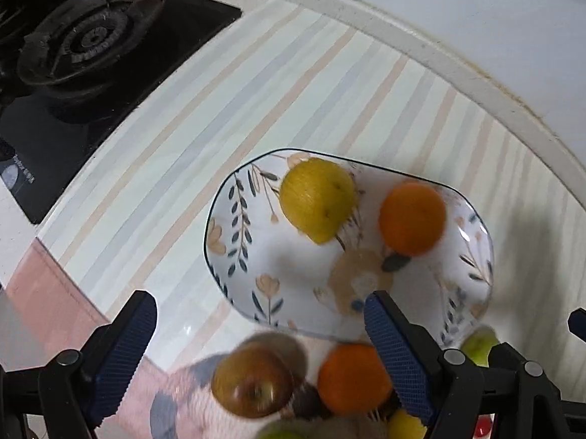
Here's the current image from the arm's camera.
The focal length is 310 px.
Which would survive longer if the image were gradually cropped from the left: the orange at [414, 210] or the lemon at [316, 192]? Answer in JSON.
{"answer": "the orange"}
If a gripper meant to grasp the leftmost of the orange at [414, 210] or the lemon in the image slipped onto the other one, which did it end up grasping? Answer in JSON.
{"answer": "the orange"}
